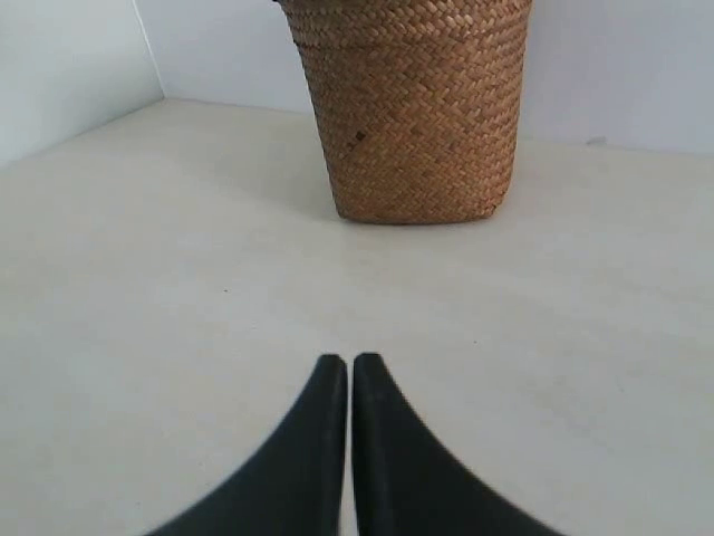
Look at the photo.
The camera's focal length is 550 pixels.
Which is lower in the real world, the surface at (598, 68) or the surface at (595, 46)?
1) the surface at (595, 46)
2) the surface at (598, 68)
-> 2
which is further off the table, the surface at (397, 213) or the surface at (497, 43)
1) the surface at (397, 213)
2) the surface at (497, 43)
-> 2
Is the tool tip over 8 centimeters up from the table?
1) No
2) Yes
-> 2
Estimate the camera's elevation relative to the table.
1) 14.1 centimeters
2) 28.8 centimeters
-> 2
